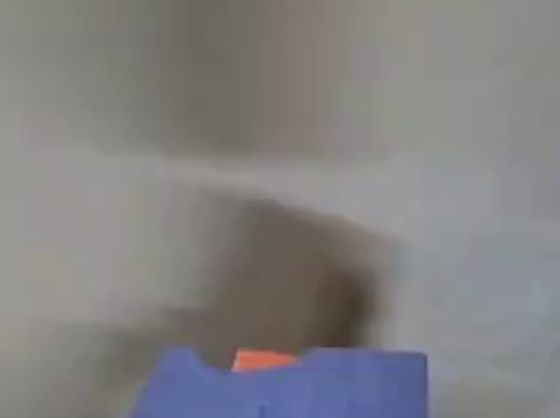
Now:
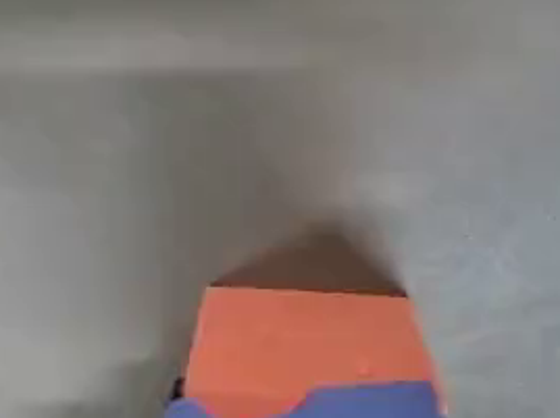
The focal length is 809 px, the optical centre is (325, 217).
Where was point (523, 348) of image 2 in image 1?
[540, 350]
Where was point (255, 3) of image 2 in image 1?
[395, 60]
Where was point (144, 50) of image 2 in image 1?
[305, 80]
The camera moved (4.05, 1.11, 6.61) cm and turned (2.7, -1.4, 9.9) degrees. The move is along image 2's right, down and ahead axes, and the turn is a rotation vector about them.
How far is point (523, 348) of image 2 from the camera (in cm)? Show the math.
Same point in image 1: (540, 350)
Lens distortion: small
With the camera's turn undone = (540, 350) rotated by (-2.7, 1.4, -9.9) degrees = (586, 349)
Parallax in x = 586 - 523 = 63 px
Pixels from centre = 586 - 325 = 261 px
Depth = (focal length × move right - pixels from centre × move ahead) / parallax = (809 × 4.05 - 261 × 6.61) / 63 = (3276.45 - 1725.21) / 63 = 1551.24 / 63 = 24.6 cm
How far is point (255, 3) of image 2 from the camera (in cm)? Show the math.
Same point in image 1: (395, 60)
Lens distortion: small
With the camera's turn undone = (395, 60) rotated by (-2.7, 1.4, -9.9) degrees = (390, 87)
Parallax in x = 390 - 255 = 135 px
Pixels from centre = 390 - 325 = 65 px
Depth = (focal length × move right - pixels from centre × move ahead) / parallax = (809 × 4.05 - 65 × 6.61) / 135 = (3276.45 - 429.65) / 135 = 2846.8 / 135 = 21.1 cm
